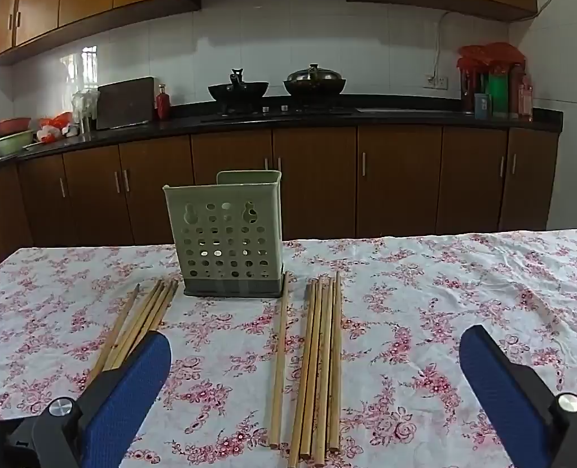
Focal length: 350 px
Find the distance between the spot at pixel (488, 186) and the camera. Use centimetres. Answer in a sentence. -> The z-distance from the camera to the spot at pixel (488, 186) is 155.9 centimetres.
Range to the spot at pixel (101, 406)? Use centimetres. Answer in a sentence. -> Measured from the camera, the spot at pixel (101, 406) is 7.1 centimetres away.
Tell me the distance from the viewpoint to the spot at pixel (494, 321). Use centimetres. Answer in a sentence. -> The camera sees the spot at pixel (494, 321) at a depth of 33.5 centimetres.
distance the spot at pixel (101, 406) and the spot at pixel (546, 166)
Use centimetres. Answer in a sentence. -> The distance from the spot at pixel (101, 406) to the spot at pixel (546, 166) is 207.5 centimetres.
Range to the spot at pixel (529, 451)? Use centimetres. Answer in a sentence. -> Seen from the camera, the spot at pixel (529, 451) lies at a depth of 5.5 centimetres.
